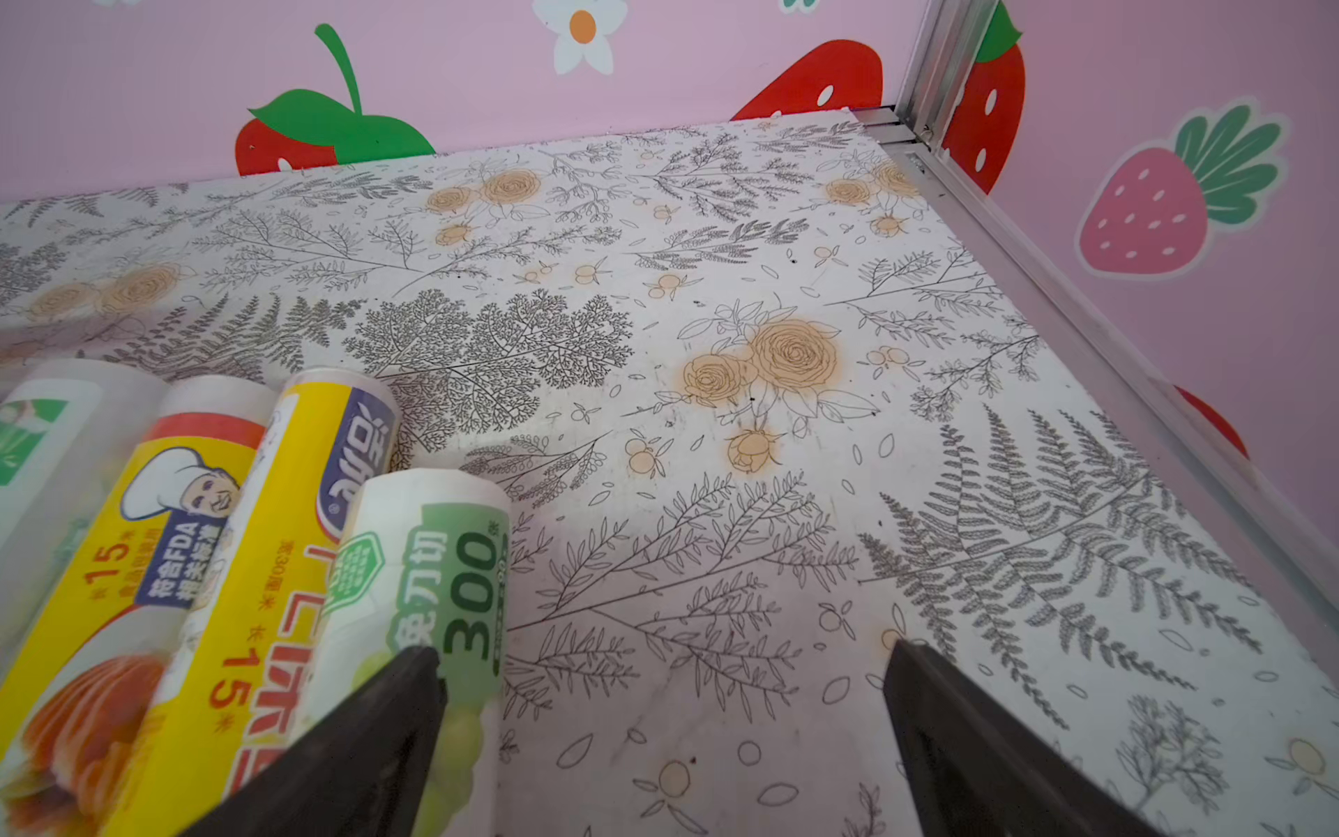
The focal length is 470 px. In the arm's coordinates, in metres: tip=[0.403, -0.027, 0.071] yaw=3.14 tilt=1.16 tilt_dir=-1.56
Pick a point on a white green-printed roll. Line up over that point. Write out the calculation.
White green-printed roll: pixel (420, 565)
Spot straight below the gripper: (669, 727)
Offset right in the picture ≈ -0.066 m
Offset up in the picture ≈ 0.029 m
Picture right, in the arm's axes = (cos(yaw), sin(yaw)) = (cos(3.14), sin(3.14)) = (-1.000, 0.002)
Picture up, in the arm's axes = (-sin(yaw), cos(yaw)) = (-0.002, -1.000)
Move = offset right × picture right + offset up × picture up = -0.066 × (-1.000, 0.002) + 0.029 × (-0.002, -1.000) = (0.066, -0.029) m
Target = tip + move = (0.403, -0.027) + (0.066, -0.029) = (0.469, -0.056) m
Distance to move = √(0.066² + (-0.029)²) = 0.072 m
Lined up already (within 0.02 m)? 0.072 ≥ 0.02, so no
